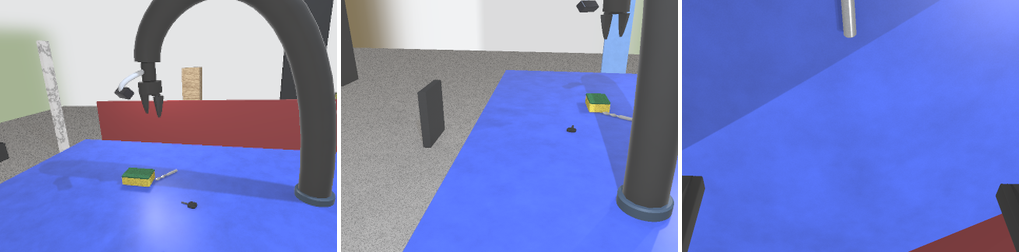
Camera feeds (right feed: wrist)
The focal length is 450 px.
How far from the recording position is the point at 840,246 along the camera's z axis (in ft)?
1.633

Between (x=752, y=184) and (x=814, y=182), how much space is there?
2.37 inches

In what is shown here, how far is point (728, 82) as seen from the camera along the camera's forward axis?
345mm

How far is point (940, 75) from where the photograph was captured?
1.150 feet

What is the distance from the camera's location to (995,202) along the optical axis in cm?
45.5

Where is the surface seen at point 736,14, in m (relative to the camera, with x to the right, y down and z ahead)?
(-0.079, -0.078, 0.308)

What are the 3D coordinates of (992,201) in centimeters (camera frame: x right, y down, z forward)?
(13.9, 7.5, 45.3)

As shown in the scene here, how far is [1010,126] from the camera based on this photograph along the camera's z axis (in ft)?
1.273

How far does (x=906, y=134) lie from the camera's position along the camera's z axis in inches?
15.32

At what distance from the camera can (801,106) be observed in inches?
14.32

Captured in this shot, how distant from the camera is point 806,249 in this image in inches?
19.66

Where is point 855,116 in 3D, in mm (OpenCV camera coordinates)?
(4, -8, 373)

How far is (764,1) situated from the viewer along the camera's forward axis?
0.993ft
